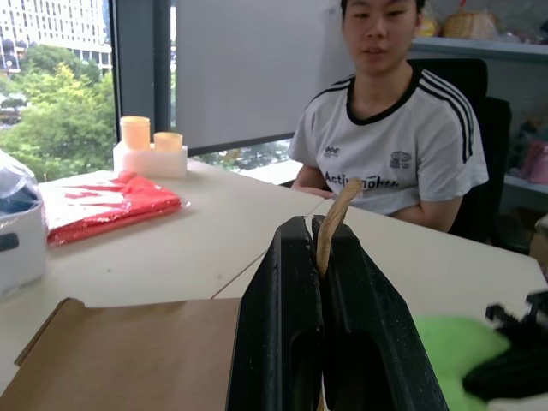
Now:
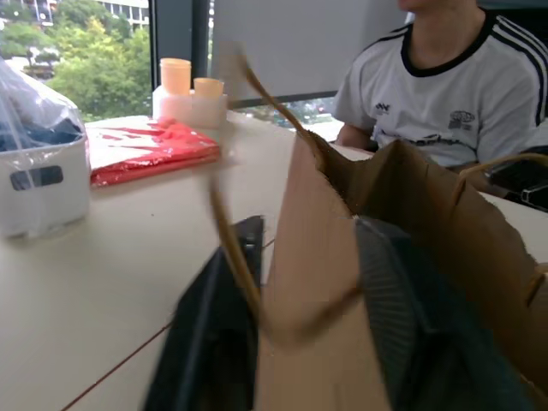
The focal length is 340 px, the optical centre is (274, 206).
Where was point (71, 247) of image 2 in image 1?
[26, 308]
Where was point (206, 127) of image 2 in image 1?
[167, 177]
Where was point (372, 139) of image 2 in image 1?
[325, 179]
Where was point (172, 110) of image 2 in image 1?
[133, 164]
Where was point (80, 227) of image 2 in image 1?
[36, 288]
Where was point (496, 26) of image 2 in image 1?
[421, 79]
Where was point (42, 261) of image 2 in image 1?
out of view
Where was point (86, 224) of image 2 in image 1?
[42, 285]
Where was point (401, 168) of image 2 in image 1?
hidden
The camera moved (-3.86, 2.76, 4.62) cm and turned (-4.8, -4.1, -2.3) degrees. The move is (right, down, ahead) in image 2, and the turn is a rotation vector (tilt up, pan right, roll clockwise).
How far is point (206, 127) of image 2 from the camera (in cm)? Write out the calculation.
Match in image 1: (167, 177)
Lens distortion: small
With the camera's turn undone = (167, 177) rotated by (4.8, 4.1, 2.3) degrees = (194, 145)
Parallax in y = 145 - 127 = 18 px
Pixels from centre = 145 - 206 = -61 px
Depth = (focal length · move down - pixels from centre · move ahead) / parallax = (340 · 2.76 - (-61) · 4.62) / 18 = (938.4 - (-281.82)) / 18 = 1220.22 / 18 = 67.8 cm
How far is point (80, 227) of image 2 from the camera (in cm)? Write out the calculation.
Match in image 1: (36, 288)
Lens distortion: small
With the camera's turn undone = (36, 288) rotated by (4.8, 4.1, 2.3) degrees = (71, 247)
Parallax in y = 247 - 227 = 20 px
Pixels from centre = 247 - 206 = 41 px
Depth = (focal length · move down - pixels from centre · move ahead) / parallax = (340 · 2.76 - 41 · 4.62) / 20 = (938.4 - 189.42) / 20 = 748.98 / 20 = 37.4 cm
